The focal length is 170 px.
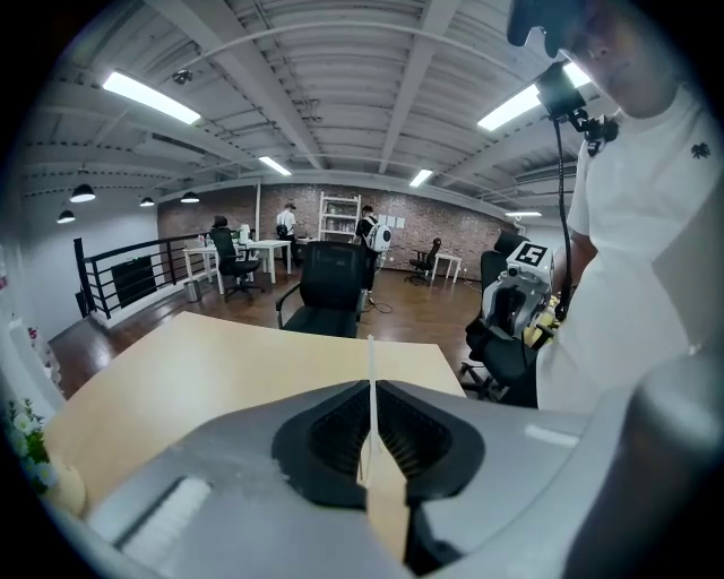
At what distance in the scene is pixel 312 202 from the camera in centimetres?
391.4

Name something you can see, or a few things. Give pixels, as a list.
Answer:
- card (373, 412)

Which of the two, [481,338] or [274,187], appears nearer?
[481,338]

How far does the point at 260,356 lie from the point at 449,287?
4.061m

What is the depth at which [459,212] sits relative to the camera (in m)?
4.019

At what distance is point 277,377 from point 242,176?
5.407 meters

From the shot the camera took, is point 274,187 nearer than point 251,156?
No

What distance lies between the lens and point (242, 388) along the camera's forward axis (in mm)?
297

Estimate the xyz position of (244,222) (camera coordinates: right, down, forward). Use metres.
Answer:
(-3.314, -1.963, 3.922)

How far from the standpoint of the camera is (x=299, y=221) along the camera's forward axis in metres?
4.053

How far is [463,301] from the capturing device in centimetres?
306.2

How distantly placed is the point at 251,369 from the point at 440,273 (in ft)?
15.867

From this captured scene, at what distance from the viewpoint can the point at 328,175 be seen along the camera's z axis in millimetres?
3627

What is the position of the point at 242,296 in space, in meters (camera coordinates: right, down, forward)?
(-1.874, 0.050, 2.278)

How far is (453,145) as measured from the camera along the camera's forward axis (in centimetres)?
213.6

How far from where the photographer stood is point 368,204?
13.078ft

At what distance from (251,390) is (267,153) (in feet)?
15.202

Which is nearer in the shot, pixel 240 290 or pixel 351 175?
pixel 240 290
